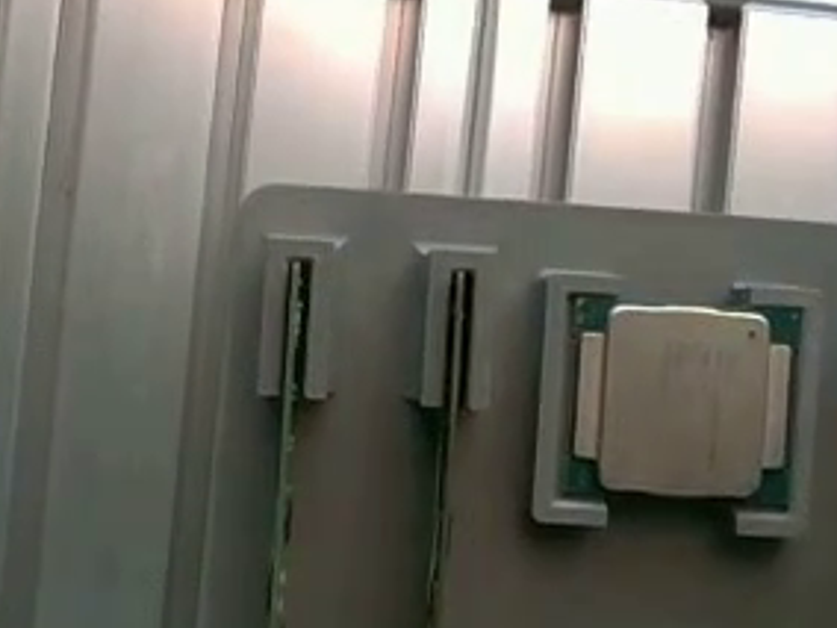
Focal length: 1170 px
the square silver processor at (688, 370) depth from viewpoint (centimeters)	26.5
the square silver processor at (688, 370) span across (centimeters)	3.7
